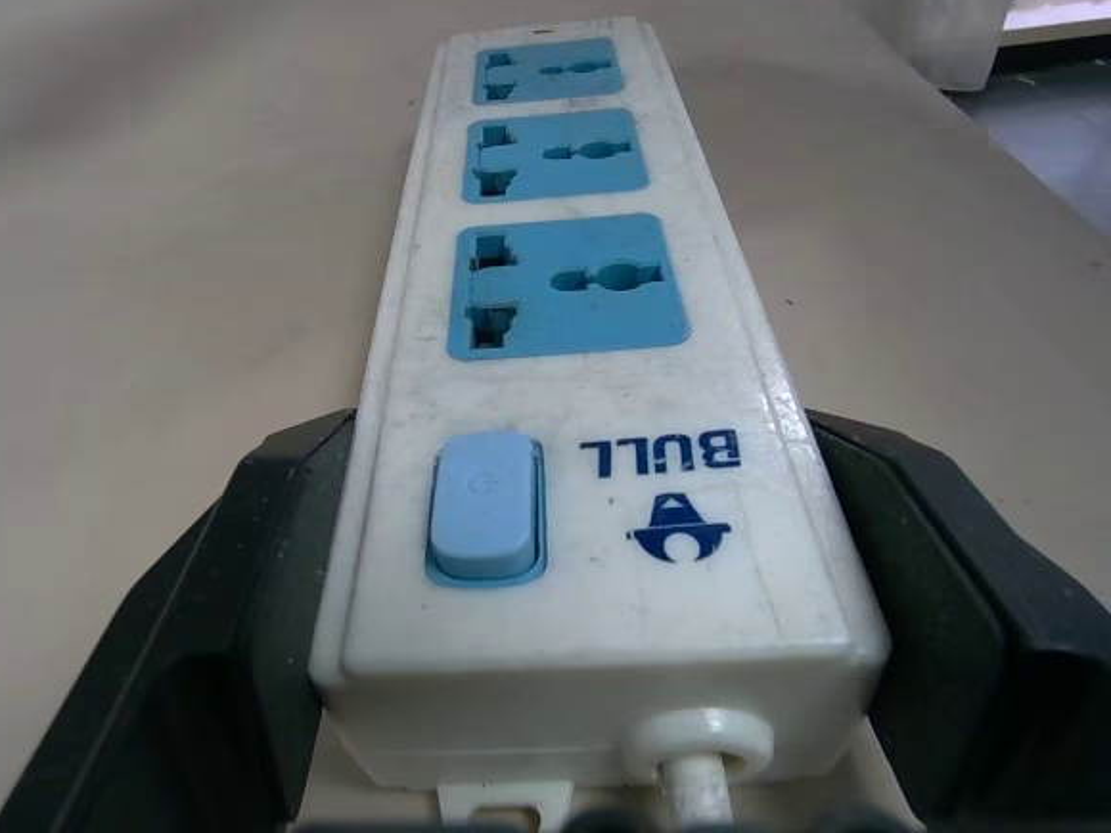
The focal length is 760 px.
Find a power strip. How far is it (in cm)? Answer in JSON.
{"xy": [575, 355], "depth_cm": 10.0}
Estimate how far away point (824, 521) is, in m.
0.076
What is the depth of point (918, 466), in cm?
7.4
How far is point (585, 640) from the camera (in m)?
0.071
